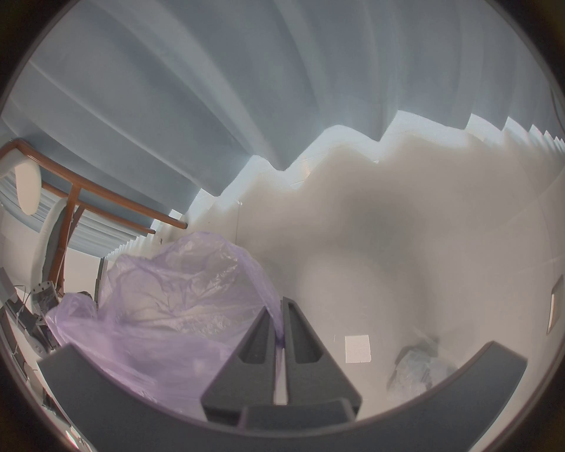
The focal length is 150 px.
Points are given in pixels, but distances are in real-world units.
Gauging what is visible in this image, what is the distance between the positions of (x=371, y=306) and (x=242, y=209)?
1.160 ft

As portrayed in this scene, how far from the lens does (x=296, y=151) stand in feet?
1.027

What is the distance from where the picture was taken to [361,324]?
7.76 inches

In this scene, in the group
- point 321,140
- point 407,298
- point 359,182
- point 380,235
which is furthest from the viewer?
point 321,140

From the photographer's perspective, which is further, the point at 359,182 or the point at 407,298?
the point at 359,182

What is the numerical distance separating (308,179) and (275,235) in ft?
0.478

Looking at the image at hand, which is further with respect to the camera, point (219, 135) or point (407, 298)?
point (219, 135)

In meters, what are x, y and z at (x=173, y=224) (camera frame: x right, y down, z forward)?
(-0.375, -0.008, 0.461)

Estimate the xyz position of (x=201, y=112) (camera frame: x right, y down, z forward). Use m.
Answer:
(-0.165, -0.235, 0.248)

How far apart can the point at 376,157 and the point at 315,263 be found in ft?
0.844

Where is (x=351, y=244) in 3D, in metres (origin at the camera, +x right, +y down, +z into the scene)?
(0.120, 0.032, 0.250)

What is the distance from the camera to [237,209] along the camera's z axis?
1.315 ft

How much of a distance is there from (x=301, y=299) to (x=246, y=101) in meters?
0.340

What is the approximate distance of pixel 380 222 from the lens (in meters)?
0.238

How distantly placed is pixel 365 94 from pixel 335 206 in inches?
8.46

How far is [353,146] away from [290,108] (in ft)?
0.567

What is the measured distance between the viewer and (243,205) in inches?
15.64

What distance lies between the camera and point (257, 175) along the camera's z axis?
410mm

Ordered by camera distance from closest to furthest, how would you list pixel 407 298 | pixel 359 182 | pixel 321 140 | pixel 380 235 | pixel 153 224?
pixel 407 298 → pixel 380 235 → pixel 359 182 → pixel 321 140 → pixel 153 224

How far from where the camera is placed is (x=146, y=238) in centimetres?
67.1

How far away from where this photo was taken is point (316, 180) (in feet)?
1.077

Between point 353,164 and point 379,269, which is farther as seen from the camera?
point 353,164

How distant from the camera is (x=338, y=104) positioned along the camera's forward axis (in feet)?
0.809
